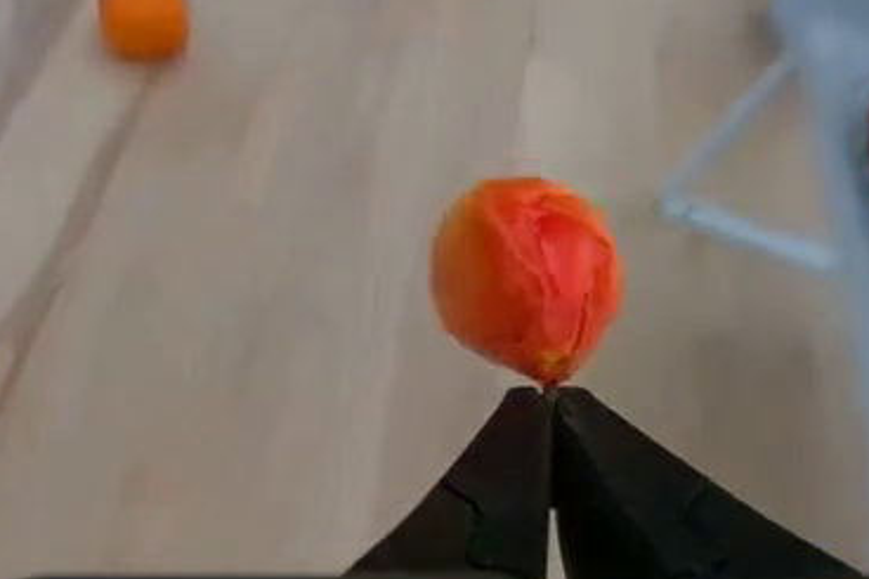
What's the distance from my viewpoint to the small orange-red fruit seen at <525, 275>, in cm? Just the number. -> 10.6
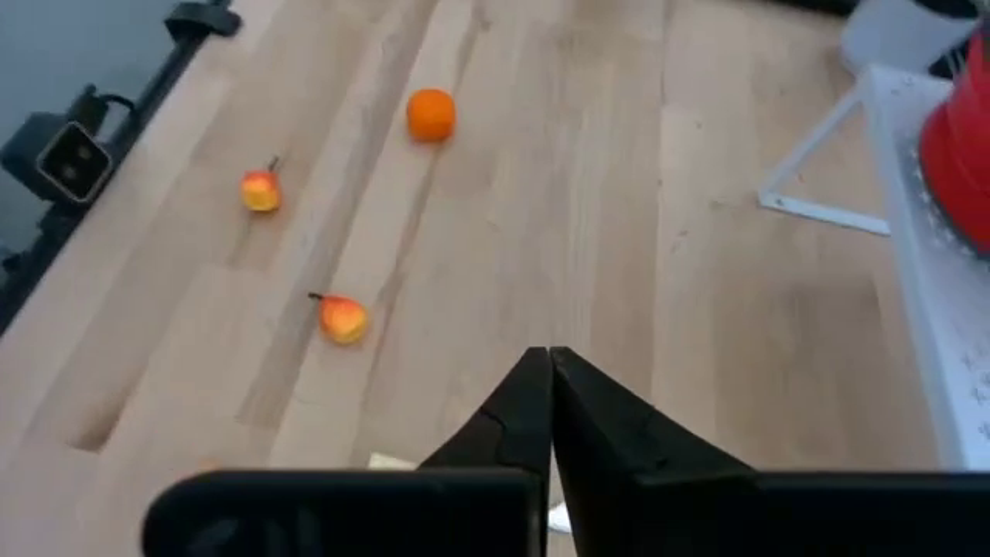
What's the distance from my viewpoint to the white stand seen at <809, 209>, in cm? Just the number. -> 43.7
